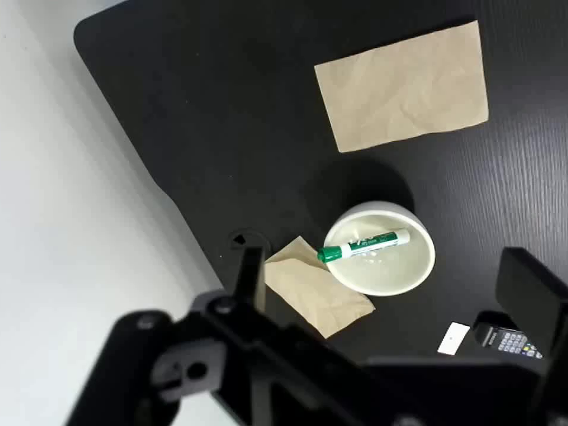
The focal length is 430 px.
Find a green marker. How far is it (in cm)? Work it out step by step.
Position in the image: (398, 237)
Edges: (318, 256), (409, 235)
Size in the image = √((409 − 318)² + (256 − 235)²) = 93 px
True size ≈ 11.8 cm
Distance = focal length × true size ÷ size in the image = 430 × 11.8 ÷ 93 = 54.6 cm
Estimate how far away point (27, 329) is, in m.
0.536
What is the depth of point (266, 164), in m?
0.545
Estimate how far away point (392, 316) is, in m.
0.654
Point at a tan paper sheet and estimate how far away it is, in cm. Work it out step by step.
Position in the image: (403, 90)
Edges: (327, 112), (482, 70)
Size in the image = √((482 − 327)² + (112 − 70)²) = 161 px
True size ≈ 16.4 cm
Distance = focal length × true size ÷ size in the image = 430 × 16.4 ÷ 161 = 43.8 cm
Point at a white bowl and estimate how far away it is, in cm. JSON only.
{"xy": [385, 273], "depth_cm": 56.1}
